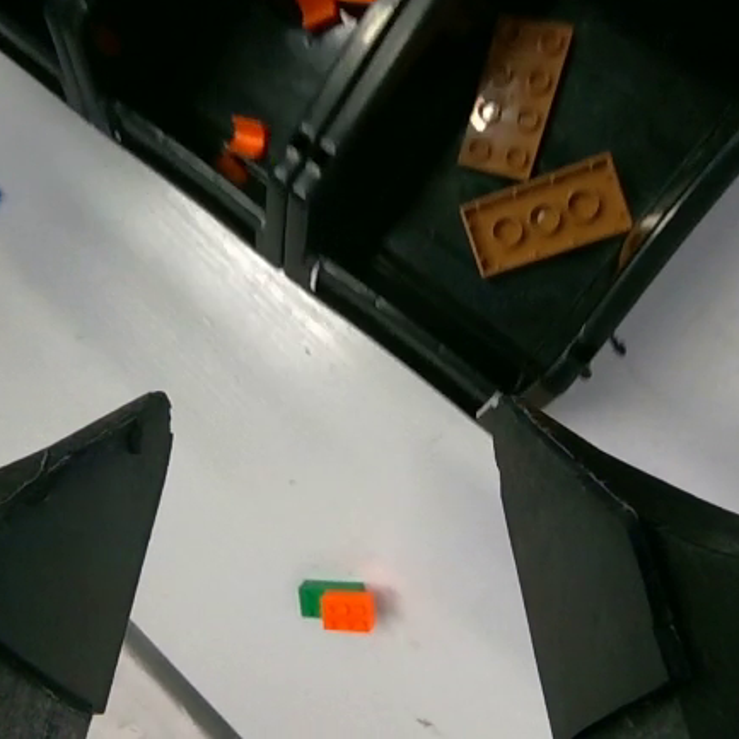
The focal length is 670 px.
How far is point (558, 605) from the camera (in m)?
0.10
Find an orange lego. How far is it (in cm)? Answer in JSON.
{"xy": [553, 214], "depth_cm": 28.2}
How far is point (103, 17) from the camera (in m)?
0.27
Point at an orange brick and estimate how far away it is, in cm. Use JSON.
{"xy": [345, 610], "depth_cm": 31.9}
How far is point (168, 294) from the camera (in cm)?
35.5
